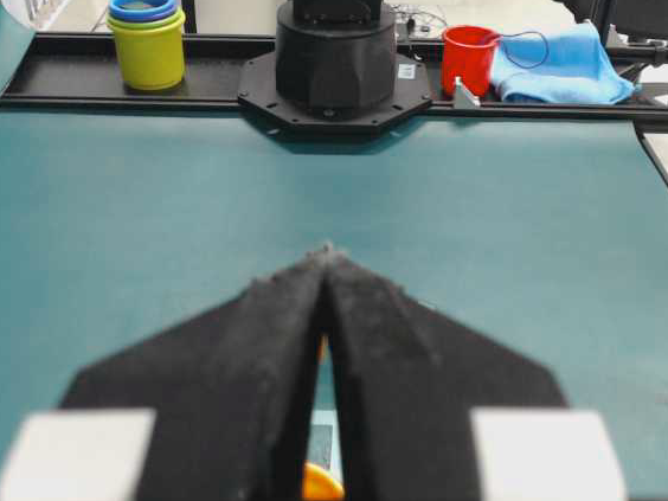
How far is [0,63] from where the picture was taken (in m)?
0.928

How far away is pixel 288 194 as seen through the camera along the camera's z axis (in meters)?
0.718

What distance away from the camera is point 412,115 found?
2.916 ft

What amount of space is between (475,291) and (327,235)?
0.141m

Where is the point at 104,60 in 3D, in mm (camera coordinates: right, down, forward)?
(-319, -264, 1039)

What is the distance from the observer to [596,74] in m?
1.023

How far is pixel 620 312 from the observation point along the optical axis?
1.865ft

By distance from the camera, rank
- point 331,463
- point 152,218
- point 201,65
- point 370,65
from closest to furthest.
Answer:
point 331,463 < point 152,218 < point 370,65 < point 201,65

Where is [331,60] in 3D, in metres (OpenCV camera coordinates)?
(-0.003, -0.204, 0.810)

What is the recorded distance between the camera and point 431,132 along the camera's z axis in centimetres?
85.9

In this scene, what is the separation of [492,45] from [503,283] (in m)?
0.439

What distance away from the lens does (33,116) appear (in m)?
0.865

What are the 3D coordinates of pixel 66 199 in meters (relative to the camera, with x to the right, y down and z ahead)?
(-0.249, -0.048, 0.697)

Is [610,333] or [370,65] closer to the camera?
[610,333]

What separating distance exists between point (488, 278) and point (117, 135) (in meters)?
0.449

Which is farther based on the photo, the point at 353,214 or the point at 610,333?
the point at 353,214

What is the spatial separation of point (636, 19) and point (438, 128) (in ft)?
3.517

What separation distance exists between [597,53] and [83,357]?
813 millimetres

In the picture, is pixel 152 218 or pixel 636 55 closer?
pixel 152 218

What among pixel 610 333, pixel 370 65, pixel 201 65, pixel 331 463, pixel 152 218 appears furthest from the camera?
pixel 201 65

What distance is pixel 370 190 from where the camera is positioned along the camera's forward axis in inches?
28.73

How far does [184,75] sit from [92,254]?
43.5 centimetres

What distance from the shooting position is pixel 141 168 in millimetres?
755
